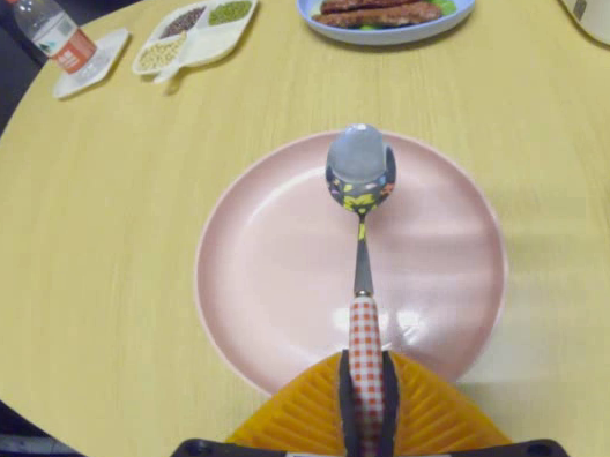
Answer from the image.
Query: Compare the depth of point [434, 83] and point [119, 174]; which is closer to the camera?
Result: point [434, 83]
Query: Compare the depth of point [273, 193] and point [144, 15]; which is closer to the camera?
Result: point [273, 193]
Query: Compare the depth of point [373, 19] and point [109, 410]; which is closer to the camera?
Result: point [109, 410]
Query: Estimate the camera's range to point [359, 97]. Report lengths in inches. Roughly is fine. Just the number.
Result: 12
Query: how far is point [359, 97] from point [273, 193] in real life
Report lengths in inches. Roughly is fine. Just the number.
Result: 5
